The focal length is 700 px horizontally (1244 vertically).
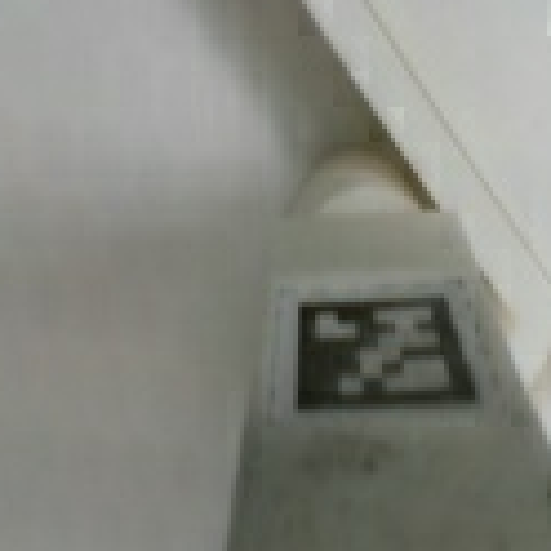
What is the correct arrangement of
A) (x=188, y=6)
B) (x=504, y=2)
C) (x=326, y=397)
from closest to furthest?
1. (x=326, y=397)
2. (x=504, y=2)
3. (x=188, y=6)

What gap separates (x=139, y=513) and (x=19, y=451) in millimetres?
25

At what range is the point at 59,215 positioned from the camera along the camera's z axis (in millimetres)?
144

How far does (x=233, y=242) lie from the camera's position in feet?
0.473

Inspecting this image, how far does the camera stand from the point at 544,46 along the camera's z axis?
11.1 centimetres

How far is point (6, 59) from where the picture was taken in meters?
0.141

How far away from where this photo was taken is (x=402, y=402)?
7.4cm

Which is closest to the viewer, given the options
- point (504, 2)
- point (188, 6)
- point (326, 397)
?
point (326, 397)

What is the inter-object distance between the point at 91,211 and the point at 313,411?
8.2 cm

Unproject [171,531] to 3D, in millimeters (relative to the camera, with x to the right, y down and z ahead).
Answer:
(-22, 31, 152)

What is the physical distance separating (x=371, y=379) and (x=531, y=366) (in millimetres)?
54

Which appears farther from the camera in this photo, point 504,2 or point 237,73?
point 237,73

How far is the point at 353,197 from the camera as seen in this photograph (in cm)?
12.6

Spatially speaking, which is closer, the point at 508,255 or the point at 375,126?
the point at 508,255

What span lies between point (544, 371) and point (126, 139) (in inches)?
3.27

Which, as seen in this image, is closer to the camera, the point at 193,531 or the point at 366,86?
the point at 366,86

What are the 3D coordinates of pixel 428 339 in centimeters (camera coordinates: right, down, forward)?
(1.8, 0.4, 8.2)

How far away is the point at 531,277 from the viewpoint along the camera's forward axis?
0.383ft

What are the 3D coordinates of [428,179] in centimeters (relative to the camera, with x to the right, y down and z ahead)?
(2.6, -0.9, 11.5)

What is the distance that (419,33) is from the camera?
0.112m

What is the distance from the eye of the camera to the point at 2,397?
150mm

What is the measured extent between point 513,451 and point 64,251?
0.103m
